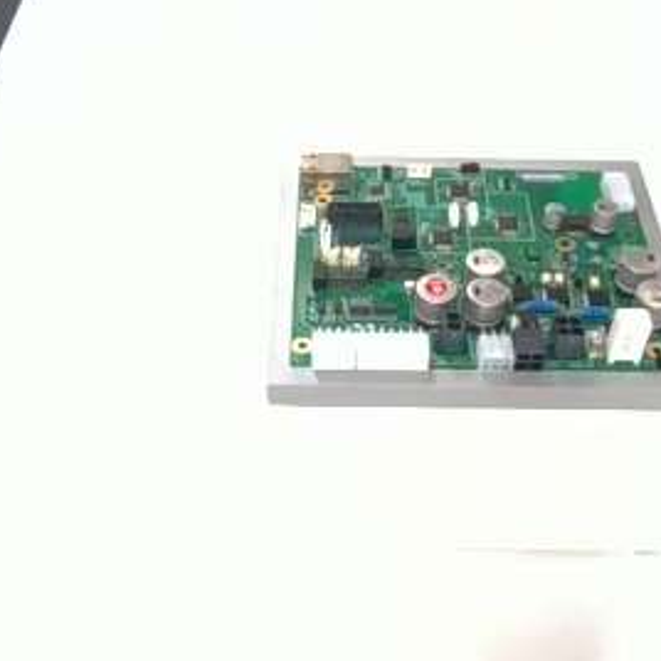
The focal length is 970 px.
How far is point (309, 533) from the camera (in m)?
0.534
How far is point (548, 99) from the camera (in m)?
0.828
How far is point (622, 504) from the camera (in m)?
0.553
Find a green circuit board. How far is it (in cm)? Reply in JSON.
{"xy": [358, 247], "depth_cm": 47.8}
